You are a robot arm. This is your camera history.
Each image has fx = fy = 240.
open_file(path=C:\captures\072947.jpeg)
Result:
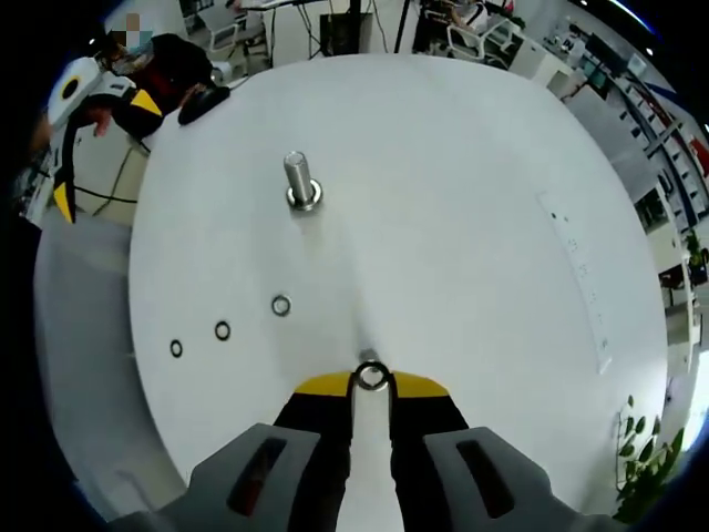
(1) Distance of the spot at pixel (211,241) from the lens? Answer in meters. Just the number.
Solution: 0.212
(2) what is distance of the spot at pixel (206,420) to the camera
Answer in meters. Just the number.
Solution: 0.159
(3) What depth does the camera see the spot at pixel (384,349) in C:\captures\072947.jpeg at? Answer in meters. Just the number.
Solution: 0.193
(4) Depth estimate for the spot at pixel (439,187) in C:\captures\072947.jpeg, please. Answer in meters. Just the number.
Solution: 0.245
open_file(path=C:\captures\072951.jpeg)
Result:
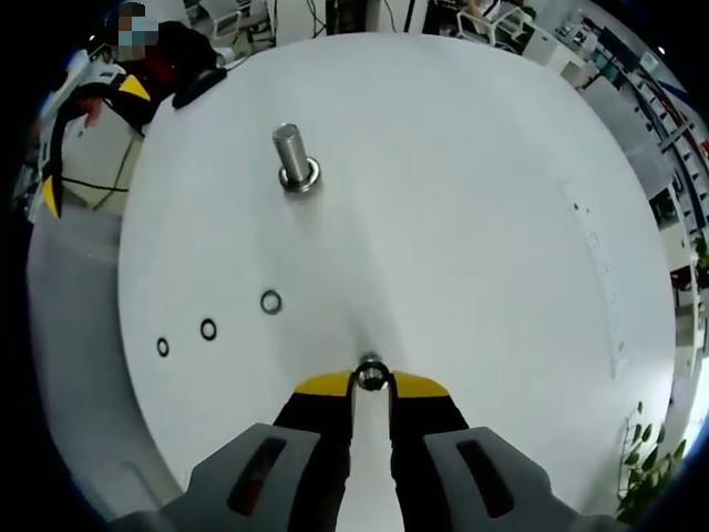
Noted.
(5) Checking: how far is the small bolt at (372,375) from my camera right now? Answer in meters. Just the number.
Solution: 0.117
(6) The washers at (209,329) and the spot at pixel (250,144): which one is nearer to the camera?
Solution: washers at (209,329)
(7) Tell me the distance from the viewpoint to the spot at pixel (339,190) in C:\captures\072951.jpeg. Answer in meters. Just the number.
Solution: 0.194
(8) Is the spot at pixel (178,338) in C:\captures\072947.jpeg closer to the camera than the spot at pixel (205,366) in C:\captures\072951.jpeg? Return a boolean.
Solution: false
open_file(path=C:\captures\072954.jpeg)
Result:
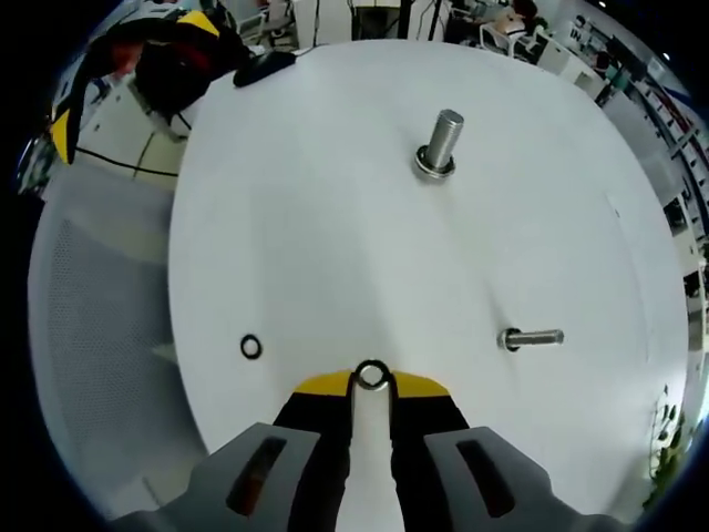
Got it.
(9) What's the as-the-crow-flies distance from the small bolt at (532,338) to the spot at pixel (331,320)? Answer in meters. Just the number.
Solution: 0.138
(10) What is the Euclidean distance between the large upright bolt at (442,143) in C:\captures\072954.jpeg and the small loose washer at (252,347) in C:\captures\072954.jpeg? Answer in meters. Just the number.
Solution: 0.205
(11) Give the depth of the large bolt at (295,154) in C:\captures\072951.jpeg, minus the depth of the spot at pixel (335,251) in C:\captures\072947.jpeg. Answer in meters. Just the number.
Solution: -0.070
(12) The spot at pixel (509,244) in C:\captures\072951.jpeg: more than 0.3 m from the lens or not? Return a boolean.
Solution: false
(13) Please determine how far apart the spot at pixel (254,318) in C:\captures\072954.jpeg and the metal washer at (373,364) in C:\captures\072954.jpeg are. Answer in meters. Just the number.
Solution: 0.095
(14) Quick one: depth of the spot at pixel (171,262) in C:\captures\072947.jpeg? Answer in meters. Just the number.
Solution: 0.202
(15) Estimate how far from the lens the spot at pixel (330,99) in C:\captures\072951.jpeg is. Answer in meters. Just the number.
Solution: 0.226
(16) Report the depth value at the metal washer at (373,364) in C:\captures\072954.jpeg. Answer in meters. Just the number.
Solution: 0.121
